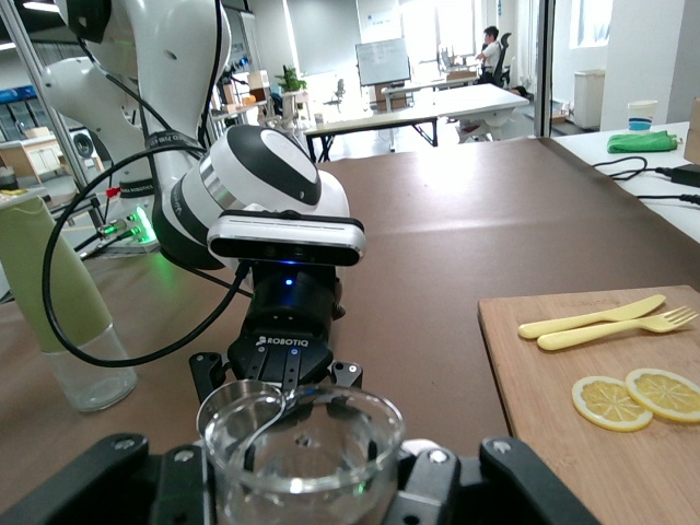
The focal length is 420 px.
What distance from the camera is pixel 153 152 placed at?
18.00 inches

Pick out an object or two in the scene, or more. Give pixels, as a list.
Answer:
- glass (304, 446)

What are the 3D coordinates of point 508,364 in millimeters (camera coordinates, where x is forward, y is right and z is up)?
(409, 150, -97)

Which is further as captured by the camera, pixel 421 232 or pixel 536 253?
pixel 421 232

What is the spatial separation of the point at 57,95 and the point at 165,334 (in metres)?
0.534

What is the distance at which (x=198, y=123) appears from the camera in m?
0.508

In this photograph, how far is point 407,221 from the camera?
0.856 metres

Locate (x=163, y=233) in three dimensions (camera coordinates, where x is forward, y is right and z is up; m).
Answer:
(0.433, -0.194, 0.032)

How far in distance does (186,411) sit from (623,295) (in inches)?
19.90

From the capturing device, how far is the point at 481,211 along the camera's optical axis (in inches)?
33.20

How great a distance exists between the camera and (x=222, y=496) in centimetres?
9.3

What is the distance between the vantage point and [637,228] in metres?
0.677

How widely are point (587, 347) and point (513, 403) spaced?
112 millimetres

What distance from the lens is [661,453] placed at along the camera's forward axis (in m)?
0.302

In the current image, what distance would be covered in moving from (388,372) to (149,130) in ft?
1.263

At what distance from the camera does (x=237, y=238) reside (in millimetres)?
311

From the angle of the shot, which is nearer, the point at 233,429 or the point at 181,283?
the point at 233,429

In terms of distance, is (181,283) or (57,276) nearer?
(57,276)
